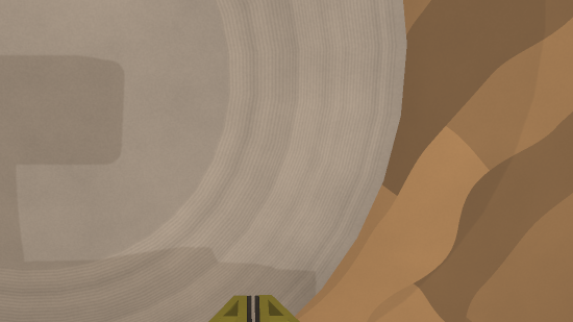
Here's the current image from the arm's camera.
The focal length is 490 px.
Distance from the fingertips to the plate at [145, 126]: 77 millimeters.
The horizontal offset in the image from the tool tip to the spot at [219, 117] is 12 millimeters left.
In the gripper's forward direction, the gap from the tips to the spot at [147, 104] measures 57 millimeters.
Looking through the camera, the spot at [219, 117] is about 175 millimeters away.
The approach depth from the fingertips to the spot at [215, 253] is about 55 millimeters.
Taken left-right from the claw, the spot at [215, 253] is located 14 millimeters left.
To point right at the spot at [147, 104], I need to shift 37 millimeters left and 42 millimeters up.
